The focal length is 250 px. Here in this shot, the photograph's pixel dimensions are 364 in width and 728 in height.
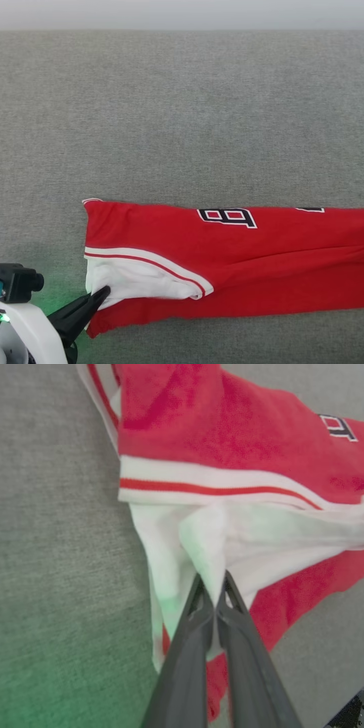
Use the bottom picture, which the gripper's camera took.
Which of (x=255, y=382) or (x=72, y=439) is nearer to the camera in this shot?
(x=72, y=439)

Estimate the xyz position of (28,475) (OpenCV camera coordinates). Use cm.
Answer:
(-6.7, -3.1, 11.7)

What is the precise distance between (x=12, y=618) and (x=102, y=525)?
0.049 m

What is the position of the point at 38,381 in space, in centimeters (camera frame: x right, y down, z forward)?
(-7.3, -8.4, 13.3)

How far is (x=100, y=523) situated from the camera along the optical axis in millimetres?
120

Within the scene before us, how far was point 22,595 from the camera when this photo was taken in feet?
0.340

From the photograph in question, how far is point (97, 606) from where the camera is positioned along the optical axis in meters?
0.110

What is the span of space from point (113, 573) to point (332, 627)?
0.466 feet

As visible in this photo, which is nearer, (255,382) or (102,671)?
(102,671)

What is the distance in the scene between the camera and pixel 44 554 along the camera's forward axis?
4.32 inches

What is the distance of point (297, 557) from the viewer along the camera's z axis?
0.498 ft

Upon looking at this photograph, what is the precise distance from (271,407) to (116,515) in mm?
135

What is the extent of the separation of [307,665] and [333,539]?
0.273 feet

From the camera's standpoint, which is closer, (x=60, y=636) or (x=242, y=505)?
(x=60, y=636)

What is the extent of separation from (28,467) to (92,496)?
0.029m

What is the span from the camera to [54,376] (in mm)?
137

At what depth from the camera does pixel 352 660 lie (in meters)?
0.155

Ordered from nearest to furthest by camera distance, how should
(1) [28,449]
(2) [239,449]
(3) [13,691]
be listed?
(3) [13,691]
(1) [28,449]
(2) [239,449]

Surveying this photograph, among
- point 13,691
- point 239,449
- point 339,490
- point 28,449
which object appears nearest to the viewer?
point 13,691

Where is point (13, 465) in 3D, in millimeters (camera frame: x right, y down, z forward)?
(-73, -35, 116)

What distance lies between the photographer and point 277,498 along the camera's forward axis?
0.155m

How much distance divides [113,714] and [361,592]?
182 millimetres

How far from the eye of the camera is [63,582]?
0.357 ft
